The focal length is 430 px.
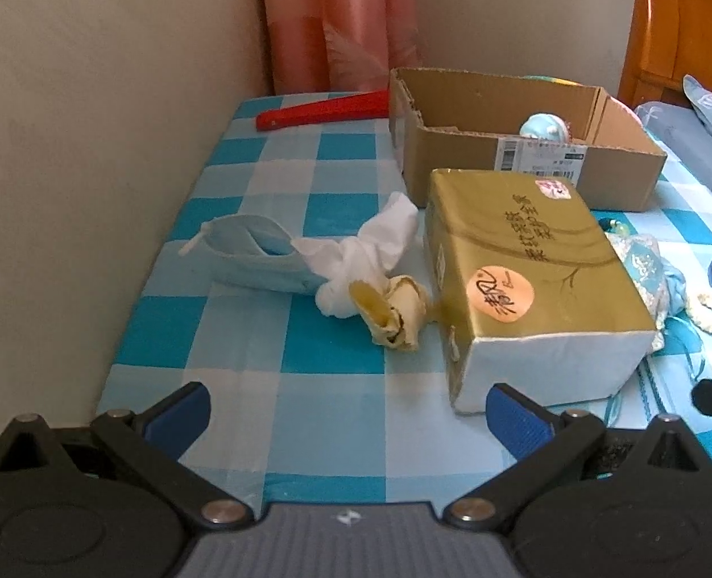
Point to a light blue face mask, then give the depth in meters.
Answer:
[245,254], 0.229 meters

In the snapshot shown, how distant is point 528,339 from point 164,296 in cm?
21.8

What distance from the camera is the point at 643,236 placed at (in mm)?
214

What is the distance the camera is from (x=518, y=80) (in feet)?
1.153

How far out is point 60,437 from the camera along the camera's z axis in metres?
0.076

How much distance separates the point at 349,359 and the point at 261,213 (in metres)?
0.150

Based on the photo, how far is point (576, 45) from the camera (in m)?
0.957

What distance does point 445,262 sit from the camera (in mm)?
211

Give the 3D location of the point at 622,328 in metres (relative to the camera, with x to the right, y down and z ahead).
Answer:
(0.115, 0.017, 0.156)

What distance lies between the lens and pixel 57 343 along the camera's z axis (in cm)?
17.2

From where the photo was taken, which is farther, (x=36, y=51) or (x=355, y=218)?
(x=355, y=218)

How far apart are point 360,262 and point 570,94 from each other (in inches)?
12.59

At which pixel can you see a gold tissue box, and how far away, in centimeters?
(524, 274), 17.7 centimeters

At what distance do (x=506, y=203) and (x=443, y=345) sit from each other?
83 mm

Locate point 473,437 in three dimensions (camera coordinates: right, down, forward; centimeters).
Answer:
(5.6, 7.1, 18.7)

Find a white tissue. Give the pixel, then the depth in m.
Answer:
(371,252), 0.215 m

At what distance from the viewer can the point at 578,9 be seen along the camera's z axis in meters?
0.876

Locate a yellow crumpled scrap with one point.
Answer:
[393,311]

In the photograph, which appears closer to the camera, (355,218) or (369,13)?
(355,218)

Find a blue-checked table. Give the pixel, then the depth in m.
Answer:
(263, 337), 0.234 m

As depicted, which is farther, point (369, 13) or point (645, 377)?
point (369, 13)

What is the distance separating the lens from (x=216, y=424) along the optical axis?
0.640 feet
